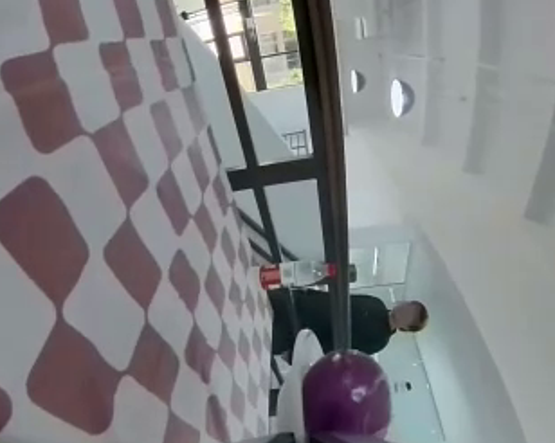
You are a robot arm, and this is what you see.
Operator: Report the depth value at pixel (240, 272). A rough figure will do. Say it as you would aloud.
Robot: seventy-one centimetres
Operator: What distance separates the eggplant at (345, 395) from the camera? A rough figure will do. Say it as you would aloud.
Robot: nine centimetres
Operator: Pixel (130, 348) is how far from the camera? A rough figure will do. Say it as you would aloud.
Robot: twenty-five centimetres
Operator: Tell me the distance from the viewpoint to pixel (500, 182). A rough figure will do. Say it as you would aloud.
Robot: three hundred fifteen centimetres
